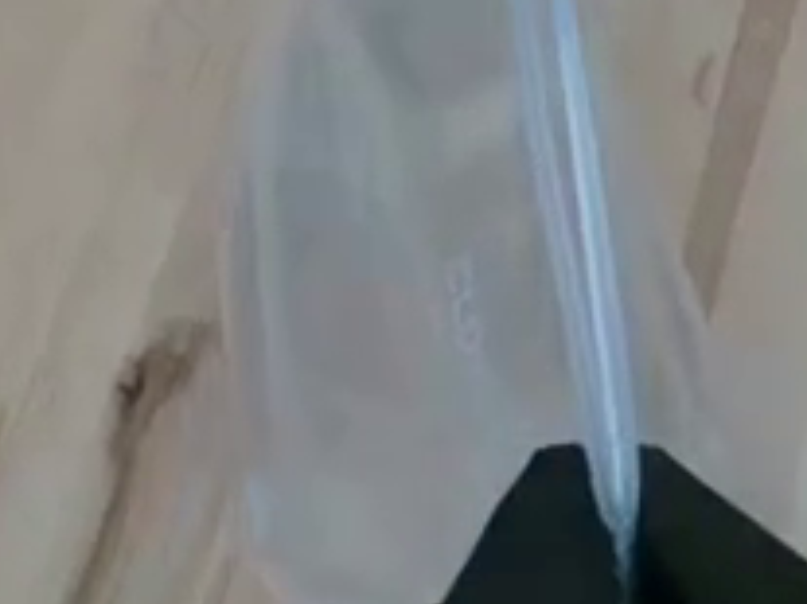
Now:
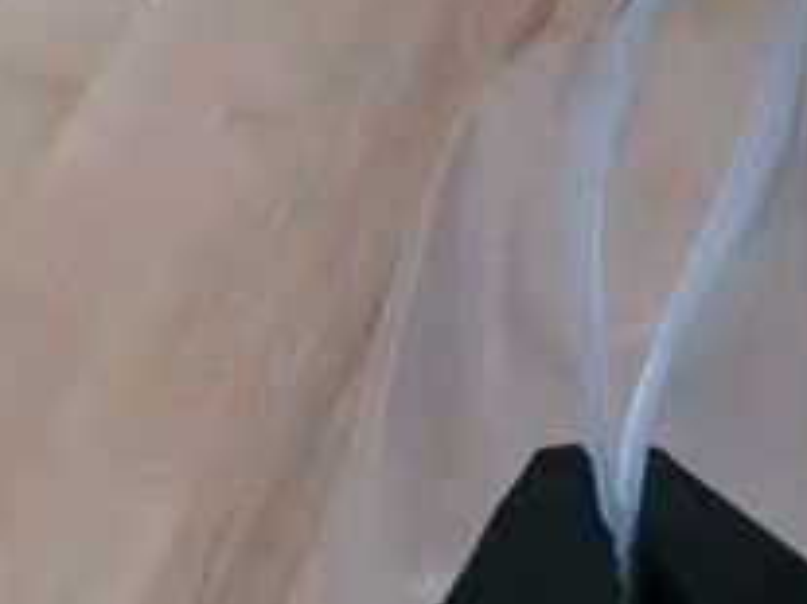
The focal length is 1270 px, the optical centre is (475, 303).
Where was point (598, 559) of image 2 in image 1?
on the gripper
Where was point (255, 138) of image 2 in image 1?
out of view
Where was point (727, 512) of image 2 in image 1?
on the gripper
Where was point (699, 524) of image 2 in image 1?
on the gripper
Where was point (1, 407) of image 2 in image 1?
out of view
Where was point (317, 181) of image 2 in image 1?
out of view
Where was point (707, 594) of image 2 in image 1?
on the gripper
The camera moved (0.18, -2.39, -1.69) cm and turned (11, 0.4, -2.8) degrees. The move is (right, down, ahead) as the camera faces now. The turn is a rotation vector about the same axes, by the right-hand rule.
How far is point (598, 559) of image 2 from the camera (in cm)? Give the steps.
Same point in image 1: it moves with the camera, so can't triangulate
Depth: about 8.2 cm
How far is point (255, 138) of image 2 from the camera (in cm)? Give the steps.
Same point in image 1: out of view, so can't triangulate
Depth: about 41.3 cm
